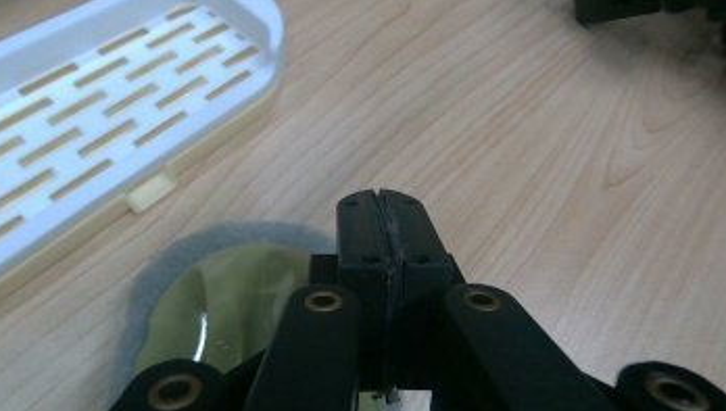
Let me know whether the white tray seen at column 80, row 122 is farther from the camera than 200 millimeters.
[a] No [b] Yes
a
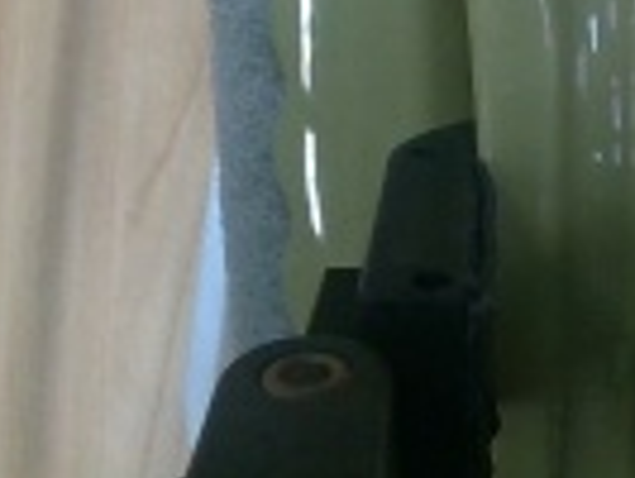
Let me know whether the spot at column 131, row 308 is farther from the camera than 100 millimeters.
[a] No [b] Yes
b
